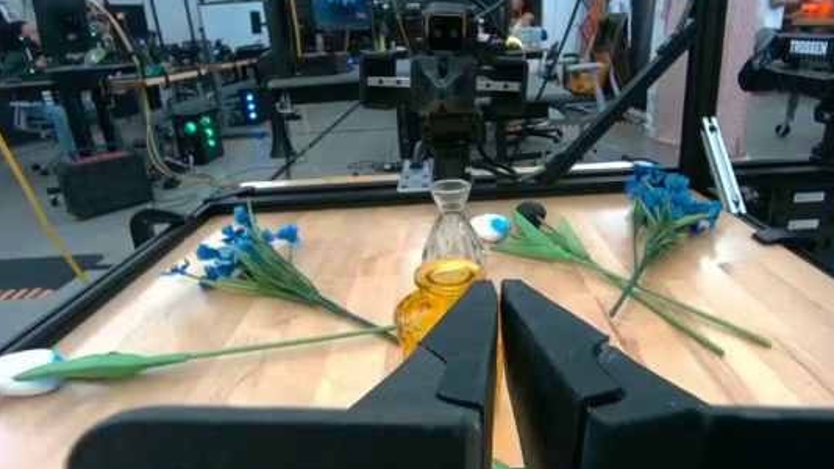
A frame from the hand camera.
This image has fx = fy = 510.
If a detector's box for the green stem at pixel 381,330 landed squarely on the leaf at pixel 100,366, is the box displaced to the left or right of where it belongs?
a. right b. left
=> b. left
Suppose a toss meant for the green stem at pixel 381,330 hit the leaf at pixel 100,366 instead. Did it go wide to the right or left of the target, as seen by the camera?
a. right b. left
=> b. left
